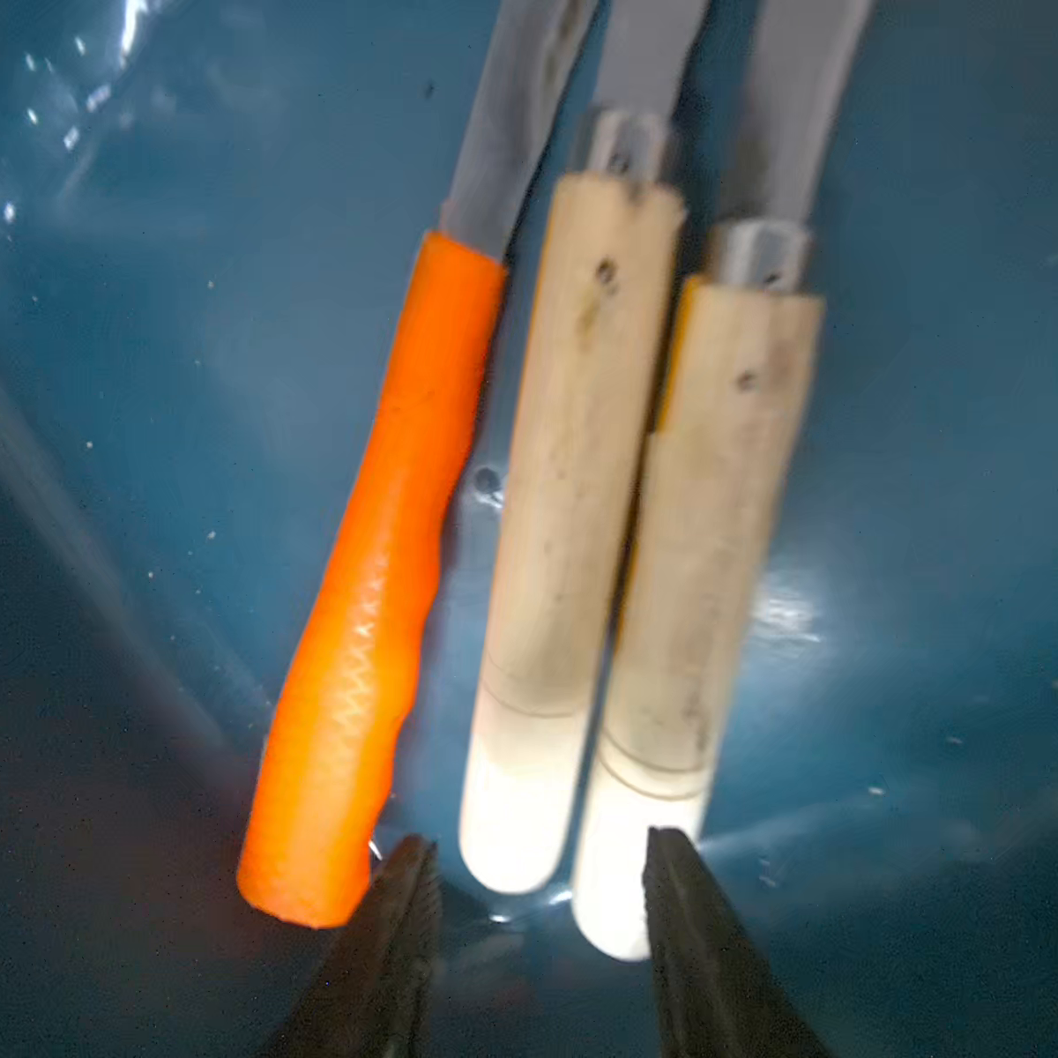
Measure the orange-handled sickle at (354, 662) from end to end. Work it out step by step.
True span ≈ 14.2 cm
Edges: (290, 921), (459, 243)
Apparent span = sqrt((459 - 290)^2 + (921 - 243)^2) = 699 px
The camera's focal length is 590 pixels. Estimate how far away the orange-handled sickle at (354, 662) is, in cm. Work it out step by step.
Distance from the camera = focal length * true span / apparent span = 590 * 14.2 / 699 = 12.0 cm
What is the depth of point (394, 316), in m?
0.11
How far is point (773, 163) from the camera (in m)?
0.09
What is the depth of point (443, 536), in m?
0.13
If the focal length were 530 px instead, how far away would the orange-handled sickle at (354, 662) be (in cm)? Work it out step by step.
Distance from the camera = focal length * true span / apparent span = 530 * 14.2 / 699 = 10.8 cm
